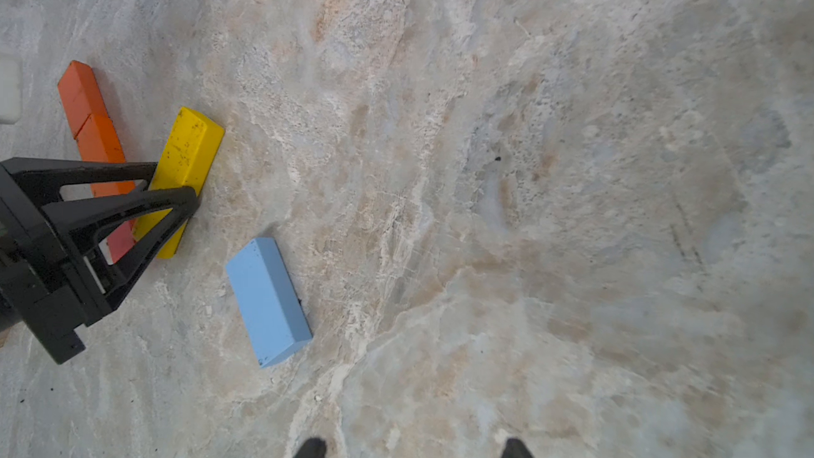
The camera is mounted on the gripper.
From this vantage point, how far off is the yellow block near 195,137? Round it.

Around 27 centimetres

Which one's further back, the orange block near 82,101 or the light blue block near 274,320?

The orange block

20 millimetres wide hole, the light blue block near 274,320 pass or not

No

